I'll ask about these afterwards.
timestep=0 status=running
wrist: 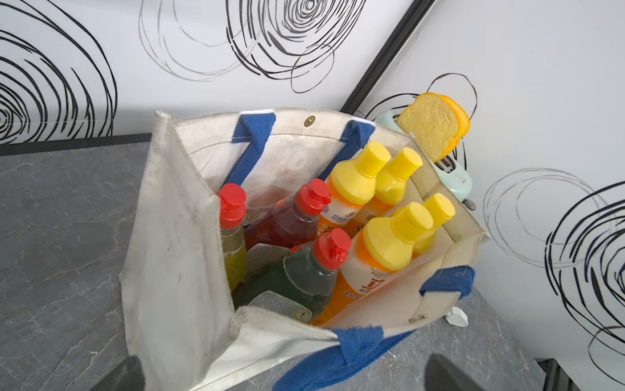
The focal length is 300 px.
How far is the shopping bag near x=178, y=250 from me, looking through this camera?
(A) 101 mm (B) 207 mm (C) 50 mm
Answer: (B) 207 mm
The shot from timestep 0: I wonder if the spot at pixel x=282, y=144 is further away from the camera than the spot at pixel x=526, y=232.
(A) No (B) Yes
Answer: (A) No
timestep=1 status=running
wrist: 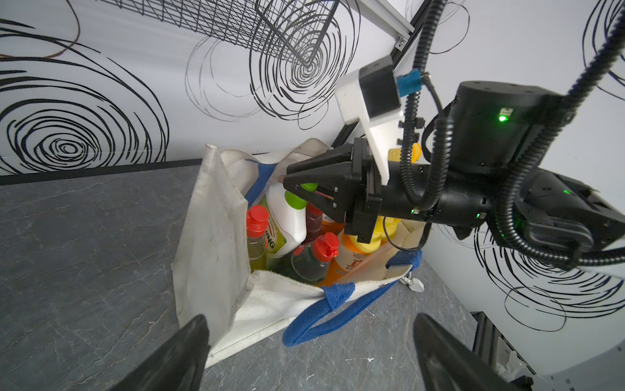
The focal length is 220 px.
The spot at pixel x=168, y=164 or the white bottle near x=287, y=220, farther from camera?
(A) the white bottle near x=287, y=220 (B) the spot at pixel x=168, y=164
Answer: (B) the spot at pixel x=168, y=164
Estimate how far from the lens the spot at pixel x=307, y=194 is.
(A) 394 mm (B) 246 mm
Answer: (B) 246 mm
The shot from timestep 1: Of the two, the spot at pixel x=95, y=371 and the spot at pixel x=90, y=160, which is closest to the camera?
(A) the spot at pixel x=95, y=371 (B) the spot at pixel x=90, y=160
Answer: (A) the spot at pixel x=95, y=371
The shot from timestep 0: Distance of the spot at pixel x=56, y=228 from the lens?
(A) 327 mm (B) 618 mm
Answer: (A) 327 mm
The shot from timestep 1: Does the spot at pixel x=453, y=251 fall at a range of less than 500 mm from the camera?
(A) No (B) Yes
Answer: (A) No
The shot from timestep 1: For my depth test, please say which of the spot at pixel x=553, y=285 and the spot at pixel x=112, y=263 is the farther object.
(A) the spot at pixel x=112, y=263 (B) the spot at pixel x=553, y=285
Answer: (B) the spot at pixel x=553, y=285
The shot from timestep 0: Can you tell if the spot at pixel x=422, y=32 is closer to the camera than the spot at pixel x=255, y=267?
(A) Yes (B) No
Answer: (B) No
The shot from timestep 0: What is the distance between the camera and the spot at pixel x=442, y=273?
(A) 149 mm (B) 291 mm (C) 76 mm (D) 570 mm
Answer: (B) 291 mm
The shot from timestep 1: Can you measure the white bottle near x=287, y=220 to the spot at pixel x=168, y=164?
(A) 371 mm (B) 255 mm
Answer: (A) 371 mm
